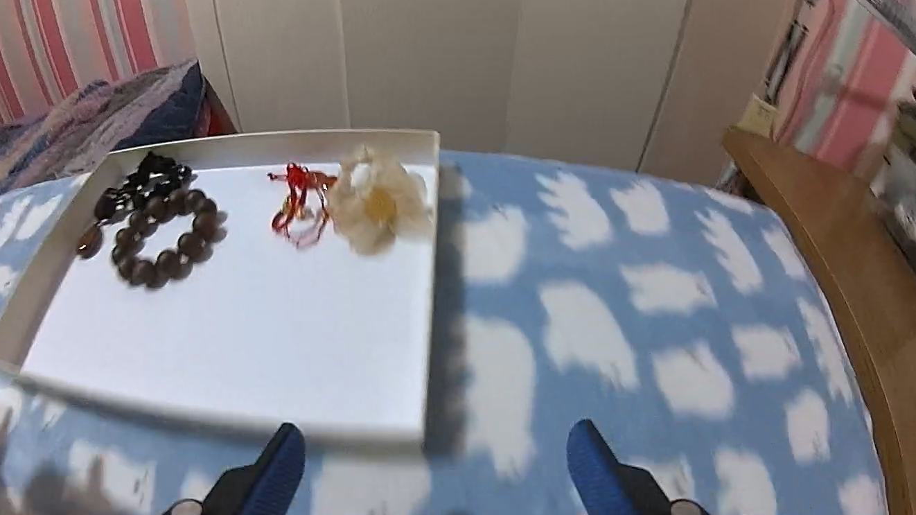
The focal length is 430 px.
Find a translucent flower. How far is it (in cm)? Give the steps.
Pixel: (376, 204)
Endpoints: (330, 214), (423, 180)
Apparent span = √((423 - 330)² + (214 - 180)²) = 99 px
True span ≈ 6.9 cm
Distance = focal length · true span / apparent span = 430 · 6.9 / 99 = 30.0 cm
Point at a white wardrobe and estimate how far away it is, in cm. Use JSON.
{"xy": [503, 3], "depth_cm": 75.7}
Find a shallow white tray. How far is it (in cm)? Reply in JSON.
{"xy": [272, 332], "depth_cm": 24.2}
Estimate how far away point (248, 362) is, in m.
0.23
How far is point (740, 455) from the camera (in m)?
0.20
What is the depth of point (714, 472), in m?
0.19
